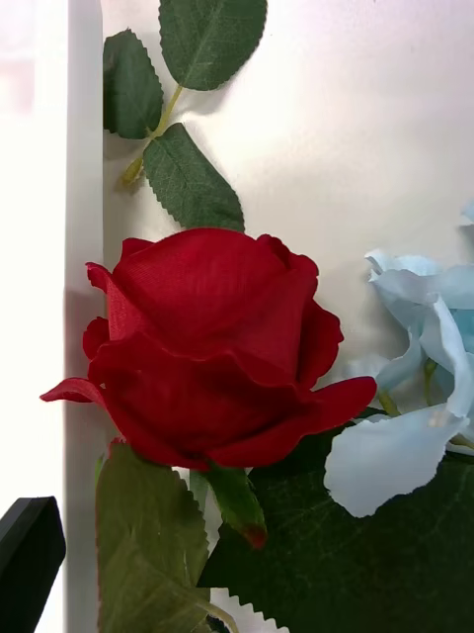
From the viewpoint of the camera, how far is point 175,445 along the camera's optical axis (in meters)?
0.099

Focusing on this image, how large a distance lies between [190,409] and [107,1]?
196 millimetres

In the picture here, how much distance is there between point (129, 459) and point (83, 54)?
143mm

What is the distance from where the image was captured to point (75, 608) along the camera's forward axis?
11.8cm

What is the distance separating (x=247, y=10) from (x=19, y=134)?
113mm

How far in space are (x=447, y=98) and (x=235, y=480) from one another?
164 millimetres

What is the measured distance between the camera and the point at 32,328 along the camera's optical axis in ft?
0.421

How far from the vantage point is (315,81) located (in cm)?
16.2

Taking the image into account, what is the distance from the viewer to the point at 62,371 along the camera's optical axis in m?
0.128

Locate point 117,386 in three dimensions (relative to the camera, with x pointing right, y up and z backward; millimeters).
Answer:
(-29, -17, -94)

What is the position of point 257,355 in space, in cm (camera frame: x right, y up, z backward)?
(0.5, -0.9, -9.4)

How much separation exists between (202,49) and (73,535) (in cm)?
18.4

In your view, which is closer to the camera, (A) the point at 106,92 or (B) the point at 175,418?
(B) the point at 175,418

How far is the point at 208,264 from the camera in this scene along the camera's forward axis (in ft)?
0.295

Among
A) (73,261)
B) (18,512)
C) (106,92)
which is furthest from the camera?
(106,92)

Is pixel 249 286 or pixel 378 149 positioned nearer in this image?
pixel 249 286

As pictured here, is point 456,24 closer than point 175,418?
No

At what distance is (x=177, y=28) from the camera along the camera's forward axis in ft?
0.501

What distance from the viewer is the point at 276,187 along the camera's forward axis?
0.162 m

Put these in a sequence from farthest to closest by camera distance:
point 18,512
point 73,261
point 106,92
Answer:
point 106,92 → point 73,261 → point 18,512

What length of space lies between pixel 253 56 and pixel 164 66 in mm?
40

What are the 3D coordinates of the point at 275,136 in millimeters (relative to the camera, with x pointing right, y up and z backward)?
(17, 76, -163)

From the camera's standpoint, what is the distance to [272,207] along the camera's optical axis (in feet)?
0.530
